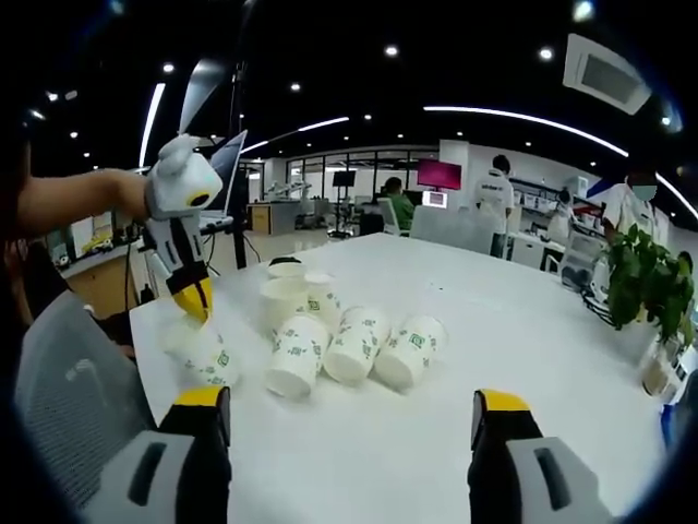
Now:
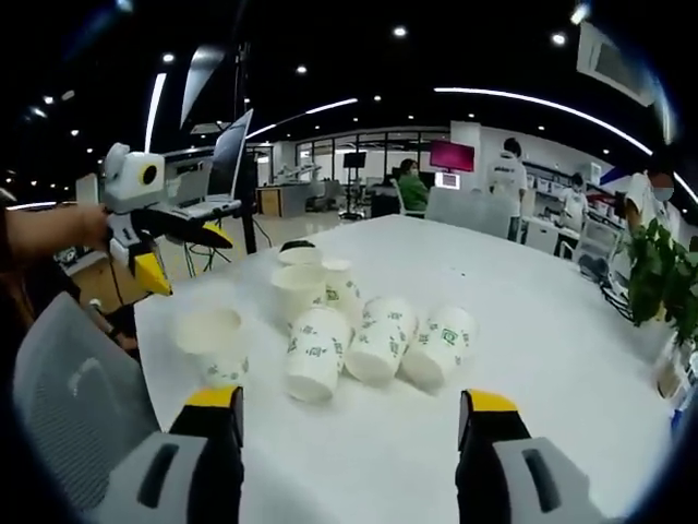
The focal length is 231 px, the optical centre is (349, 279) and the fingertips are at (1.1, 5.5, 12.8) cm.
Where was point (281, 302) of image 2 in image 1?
[268, 310]
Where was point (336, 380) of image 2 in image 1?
[314, 379]
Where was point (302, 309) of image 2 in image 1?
[286, 316]
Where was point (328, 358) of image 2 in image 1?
[307, 358]
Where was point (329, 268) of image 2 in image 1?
[312, 281]
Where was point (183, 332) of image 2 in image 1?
[174, 336]
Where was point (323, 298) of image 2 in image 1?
[305, 307]
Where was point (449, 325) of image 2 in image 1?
[418, 331]
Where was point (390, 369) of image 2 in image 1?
[364, 370]
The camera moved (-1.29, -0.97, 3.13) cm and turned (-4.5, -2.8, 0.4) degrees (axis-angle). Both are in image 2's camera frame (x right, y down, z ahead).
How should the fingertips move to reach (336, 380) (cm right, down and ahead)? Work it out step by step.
Same point in image 1: (314, 379)
Lens distortion: small
Without the rotation = (314, 379) rotated by (4.5, 2.8, -0.4) degrees = (327, 358)
Disparity in y = 358 - 380 = -22 px
Pixels from centre = 358 - 279 = 79 px
Depth = (focal length · move down - pixels from centre · move ahead) / disparity = (231 · (-0.97) - 79 · 3.13) / (-22) = (-224.07 - 247.27) / (-22) = -471.34 / (-22) = 21.4 cm
Right of the camera ≈ -1.3 cm
Down from the camera ≈ 10.0 cm
Offset = (right, down, depth) - fingertips = (-1.3, 10.0, 21.4) - (1.1, 5.5, 12.8) = (-2.4, 4.5, 8.6) cm
If I closed now, would that point be between the fingertips? no
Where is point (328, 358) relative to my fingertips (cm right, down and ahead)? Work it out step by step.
Same point in image 1: (307, 358)
Lens distortion: small
Without the rotation = (307, 358) rotated by (4.5, 2.8, -0.4) degrees = (320, 338)
Disparity in y = 338 - 358 = -20 px
Pixels from centre = 338 - 279 = 59 px
Depth = (focal length · move down - pixels from centre · move ahead) / disparity = (231 · (-0.97) - 59 · 3.13) / (-20) = (-224.07 - 184.67) / (-20) = -408.74 / (-20) = 20.4 cm
Right of the camera ≈ -2.0 cm
Down from the camera ≈ 7.3 cm
Offset = (right, down, depth) - fingertips = (-2.0, 7.3, 20.4) - (1.1, 5.5, 12.8) = (-3.1, 1.8, 7.6) cm
If I closed now, would that point be between the fingertips? no
